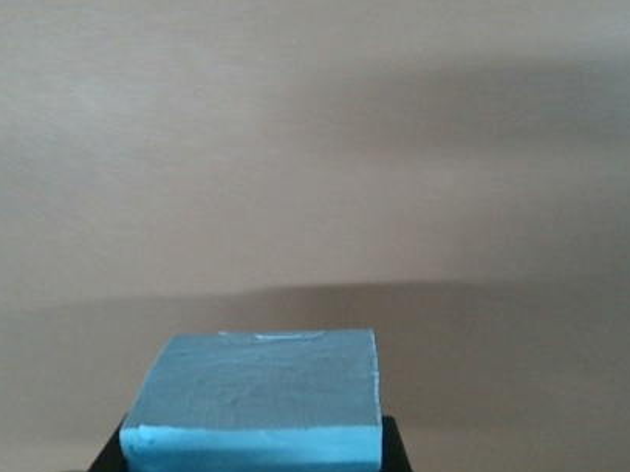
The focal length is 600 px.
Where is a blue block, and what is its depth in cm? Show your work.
Position in the image: (253, 430)
Opposite edges: (129, 467), (380, 467)
Span in pixels = 380 − 129 = 251 px
Physical span ≈ 5.5 cm
Distance from the camera = focal length × physical span / span in pixels = 600 × 5.5 / 251 = 13.1 cm
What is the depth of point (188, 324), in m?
0.236
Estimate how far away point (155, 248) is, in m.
0.230
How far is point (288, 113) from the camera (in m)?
0.216
